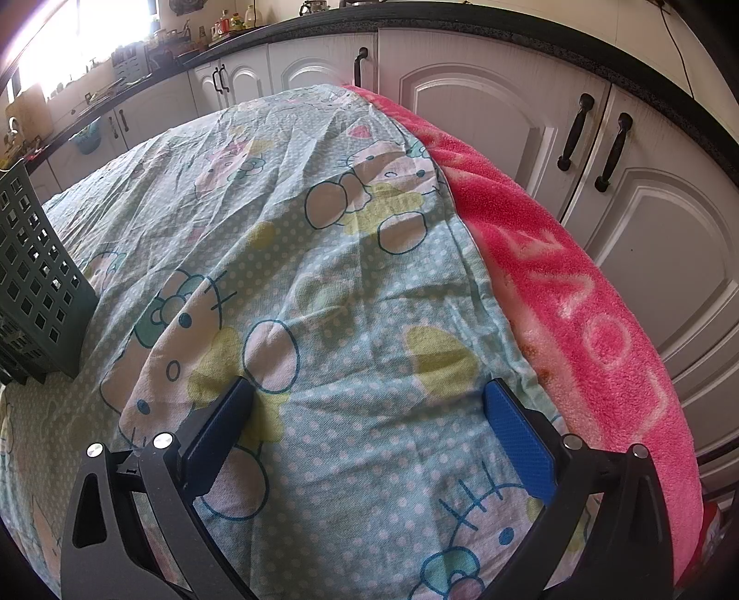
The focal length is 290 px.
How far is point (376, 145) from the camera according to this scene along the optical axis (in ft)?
0.661

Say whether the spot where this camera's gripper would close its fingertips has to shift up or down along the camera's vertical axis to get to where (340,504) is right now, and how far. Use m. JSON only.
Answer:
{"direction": "down", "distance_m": 0.028}

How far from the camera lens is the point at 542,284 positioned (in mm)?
129

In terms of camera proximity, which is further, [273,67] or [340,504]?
[273,67]

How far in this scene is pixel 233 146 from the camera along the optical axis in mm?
236

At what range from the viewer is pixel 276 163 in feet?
0.653

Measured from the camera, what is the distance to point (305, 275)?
0.426 feet

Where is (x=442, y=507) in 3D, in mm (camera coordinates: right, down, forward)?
(24, 66, 72)

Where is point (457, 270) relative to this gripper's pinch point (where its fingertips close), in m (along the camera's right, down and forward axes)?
(0.041, -0.052, 0.000)

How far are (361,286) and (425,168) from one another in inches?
4.20

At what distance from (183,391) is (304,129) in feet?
0.853

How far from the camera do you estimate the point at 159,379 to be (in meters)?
0.095

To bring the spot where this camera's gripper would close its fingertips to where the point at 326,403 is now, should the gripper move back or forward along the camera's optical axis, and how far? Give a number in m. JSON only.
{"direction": "back", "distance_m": 0.033}

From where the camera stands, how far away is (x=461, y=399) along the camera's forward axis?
95 millimetres

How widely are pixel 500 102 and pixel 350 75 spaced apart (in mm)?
313

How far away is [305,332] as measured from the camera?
113 mm

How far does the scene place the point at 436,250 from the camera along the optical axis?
0.137 meters

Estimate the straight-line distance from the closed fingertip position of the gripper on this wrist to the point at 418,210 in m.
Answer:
0.096

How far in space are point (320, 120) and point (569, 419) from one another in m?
0.326

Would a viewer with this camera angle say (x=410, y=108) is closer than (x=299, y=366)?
No

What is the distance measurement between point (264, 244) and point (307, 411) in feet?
0.285

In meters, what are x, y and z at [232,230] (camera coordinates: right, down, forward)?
(-0.079, -0.042, 0.148)

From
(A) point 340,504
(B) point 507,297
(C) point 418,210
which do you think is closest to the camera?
(A) point 340,504

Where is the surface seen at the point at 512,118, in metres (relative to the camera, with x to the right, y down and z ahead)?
(0.211, -0.269, 0.310)

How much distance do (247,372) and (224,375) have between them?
10 millimetres

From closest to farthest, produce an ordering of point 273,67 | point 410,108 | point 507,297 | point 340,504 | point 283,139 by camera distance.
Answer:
point 340,504 → point 507,297 → point 283,139 → point 410,108 → point 273,67

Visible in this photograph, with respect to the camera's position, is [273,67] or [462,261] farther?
[273,67]
